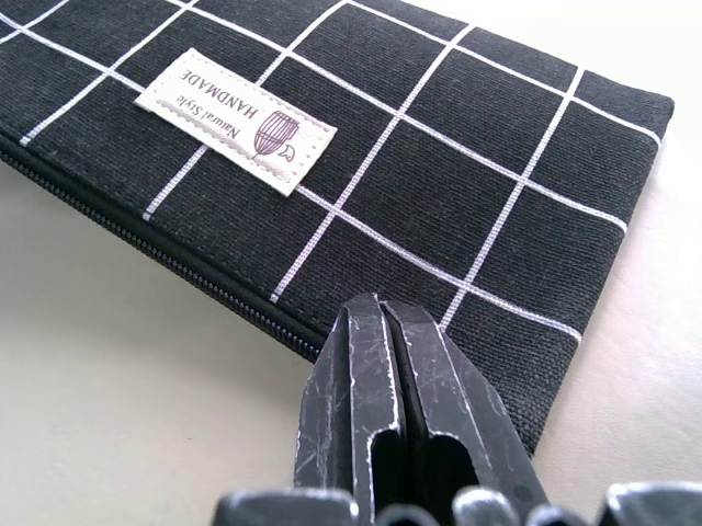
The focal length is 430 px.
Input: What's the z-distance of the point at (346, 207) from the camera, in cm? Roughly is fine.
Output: From where the picture was taken, the point at (346, 207) is about 12cm away.
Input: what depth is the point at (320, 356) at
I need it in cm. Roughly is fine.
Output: Relative to the camera, the point at (320, 356) sits at a depth of 7cm.
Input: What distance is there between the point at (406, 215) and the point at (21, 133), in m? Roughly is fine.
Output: A string stretched from the point at (406, 215) to the point at (21, 133) would measure 0.11m.
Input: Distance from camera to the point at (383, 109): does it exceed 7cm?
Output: yes
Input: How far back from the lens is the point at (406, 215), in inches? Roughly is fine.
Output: The distance between the lens and the point at (406, 215) is 5in.
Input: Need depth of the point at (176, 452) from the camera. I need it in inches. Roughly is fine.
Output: From where the picture was taken, the point at (176, 452) is about 4in away.
